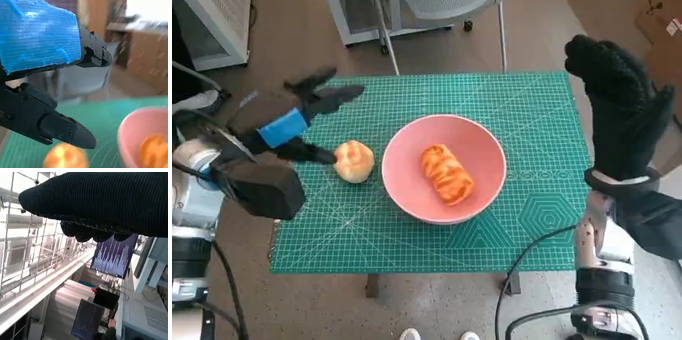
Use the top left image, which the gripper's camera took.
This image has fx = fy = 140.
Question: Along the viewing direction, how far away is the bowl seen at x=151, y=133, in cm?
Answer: It's 27.8 cm away.

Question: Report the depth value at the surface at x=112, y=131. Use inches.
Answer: It's roughly 13.2 in from the lens.

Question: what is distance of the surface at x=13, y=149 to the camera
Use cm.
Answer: 27.3 cm from the camera.

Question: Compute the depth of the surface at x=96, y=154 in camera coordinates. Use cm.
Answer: It's roughly 27.5 cm from the lens.

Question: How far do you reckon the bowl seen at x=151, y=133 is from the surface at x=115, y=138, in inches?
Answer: Estimated: 3.1 in.

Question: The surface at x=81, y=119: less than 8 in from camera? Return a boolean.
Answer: False

